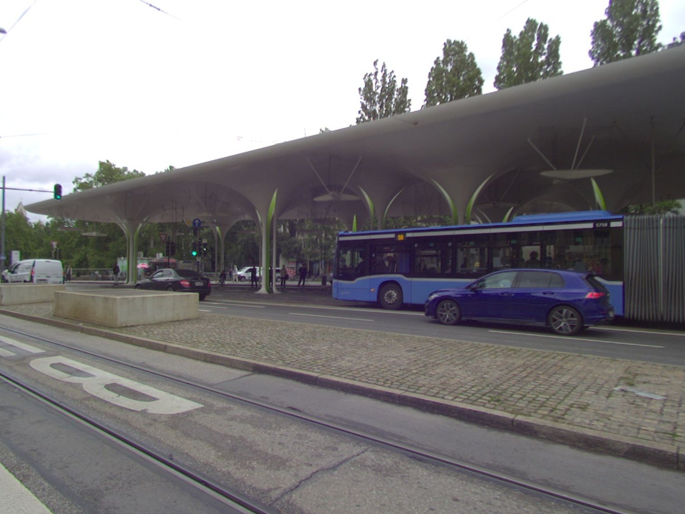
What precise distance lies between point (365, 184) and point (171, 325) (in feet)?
55.3

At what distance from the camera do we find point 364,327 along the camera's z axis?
10.4 meters

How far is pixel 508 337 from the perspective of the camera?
9.12 metres

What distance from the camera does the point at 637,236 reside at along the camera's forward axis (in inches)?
476

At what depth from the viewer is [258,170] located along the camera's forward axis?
74.0 ft

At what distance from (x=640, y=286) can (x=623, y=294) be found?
349 mm

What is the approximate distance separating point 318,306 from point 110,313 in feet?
29.8

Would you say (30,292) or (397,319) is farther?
(30,292)

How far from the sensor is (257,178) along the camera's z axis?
23656mm

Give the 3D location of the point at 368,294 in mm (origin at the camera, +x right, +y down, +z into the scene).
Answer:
(926, 1330, 16730)

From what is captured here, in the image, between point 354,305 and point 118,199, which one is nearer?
point 354,305

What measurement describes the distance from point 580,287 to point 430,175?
12.0 meters

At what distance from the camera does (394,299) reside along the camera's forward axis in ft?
52.7

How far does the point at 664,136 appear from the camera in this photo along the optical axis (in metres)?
16.5

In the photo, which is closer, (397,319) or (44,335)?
(44,335)

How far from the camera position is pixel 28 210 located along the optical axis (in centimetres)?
3600

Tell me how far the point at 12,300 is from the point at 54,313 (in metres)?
4.93

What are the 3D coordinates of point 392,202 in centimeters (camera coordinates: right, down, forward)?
(282, -304, 2605)

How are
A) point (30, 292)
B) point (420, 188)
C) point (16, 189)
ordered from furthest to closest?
point (420, 188)
point (16, 189)
point (30, 292)

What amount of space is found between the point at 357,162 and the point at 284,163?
11.9ft

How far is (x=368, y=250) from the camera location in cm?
1686

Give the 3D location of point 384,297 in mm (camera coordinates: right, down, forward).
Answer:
(1483, 1398, 16341)

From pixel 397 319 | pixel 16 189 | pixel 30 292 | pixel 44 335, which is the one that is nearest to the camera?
pixel 44 335
